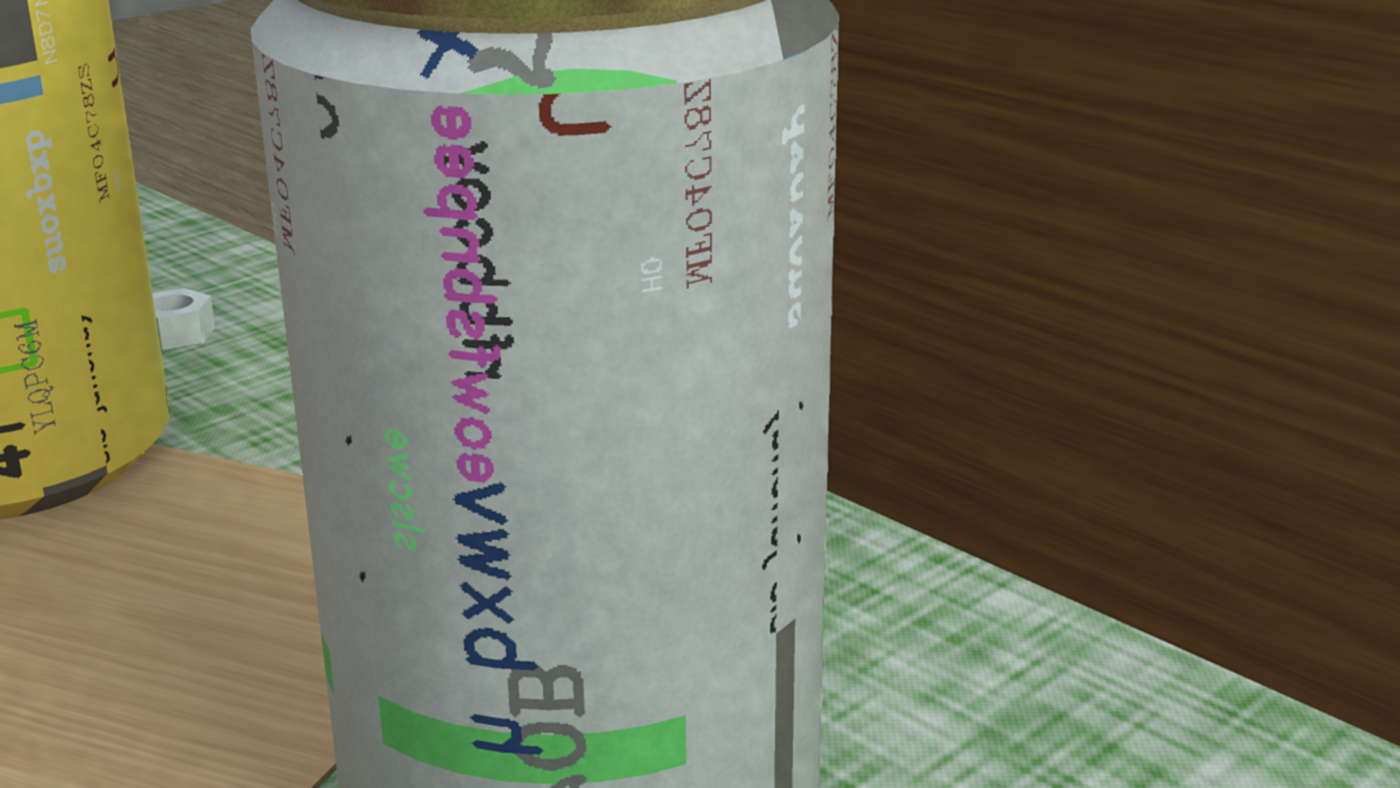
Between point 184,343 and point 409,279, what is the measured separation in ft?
0.796

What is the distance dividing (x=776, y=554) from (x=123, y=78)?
10.751ft

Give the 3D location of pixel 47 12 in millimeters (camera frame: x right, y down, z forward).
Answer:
(-113, -66, 306)

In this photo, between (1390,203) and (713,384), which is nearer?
(713,384)

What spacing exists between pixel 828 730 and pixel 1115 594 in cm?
40.9

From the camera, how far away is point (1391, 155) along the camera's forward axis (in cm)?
53.2

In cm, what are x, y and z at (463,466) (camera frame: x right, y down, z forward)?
(-2.6, 0.8, 19.6)

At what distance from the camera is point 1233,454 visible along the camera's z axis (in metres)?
0.605

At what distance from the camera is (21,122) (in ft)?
1.008

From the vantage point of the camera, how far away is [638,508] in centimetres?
19.9

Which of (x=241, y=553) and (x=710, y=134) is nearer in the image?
(x=710, y=134)

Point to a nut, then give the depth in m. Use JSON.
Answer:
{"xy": [183, 318], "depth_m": 0.411}

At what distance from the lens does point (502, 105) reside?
0.178 meters

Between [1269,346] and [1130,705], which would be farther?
[1269,346]

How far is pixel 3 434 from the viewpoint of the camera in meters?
0.325

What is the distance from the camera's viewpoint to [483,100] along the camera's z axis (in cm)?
17.8

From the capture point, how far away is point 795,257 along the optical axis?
201 millimetres

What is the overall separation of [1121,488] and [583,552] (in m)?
0.475
